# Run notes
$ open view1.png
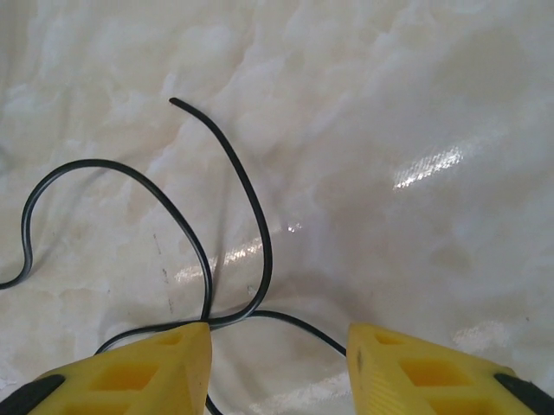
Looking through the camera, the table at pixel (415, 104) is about 5.0 inches away.
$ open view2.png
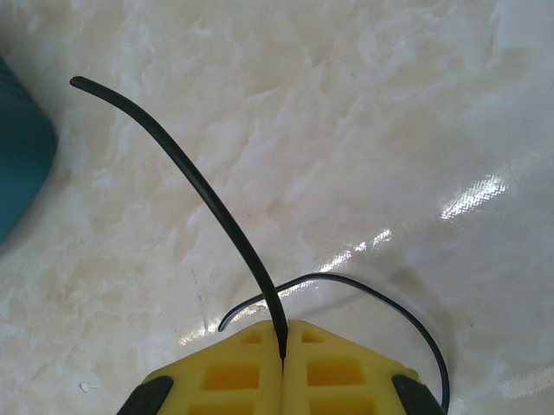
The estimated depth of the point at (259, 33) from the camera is 7.9 inches.
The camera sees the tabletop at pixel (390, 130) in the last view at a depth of 6.8 inches.
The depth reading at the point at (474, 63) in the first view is 4.8 inches.
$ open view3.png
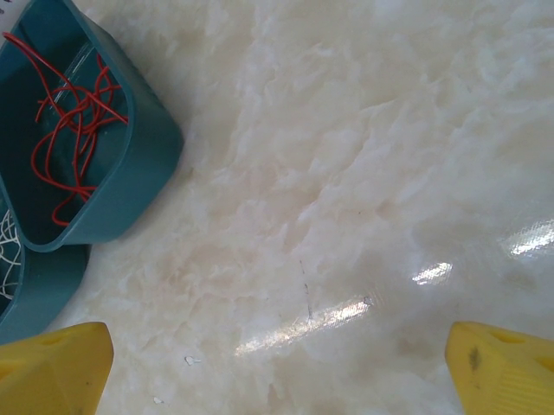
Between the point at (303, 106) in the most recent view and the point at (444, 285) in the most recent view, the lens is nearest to the point at (444, 285) in the most recent view.
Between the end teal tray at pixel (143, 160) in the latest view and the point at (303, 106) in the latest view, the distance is 5.0 inches.
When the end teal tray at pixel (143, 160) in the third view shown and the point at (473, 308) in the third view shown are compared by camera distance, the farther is the end teal tray at pixel (143, 160) in the third view shown.
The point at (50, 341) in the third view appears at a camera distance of 3.1 inches.
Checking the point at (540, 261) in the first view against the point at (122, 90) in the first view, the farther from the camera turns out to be the point at (122, 90) in the first view.
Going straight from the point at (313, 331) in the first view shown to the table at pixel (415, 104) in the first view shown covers 3.9 inches.
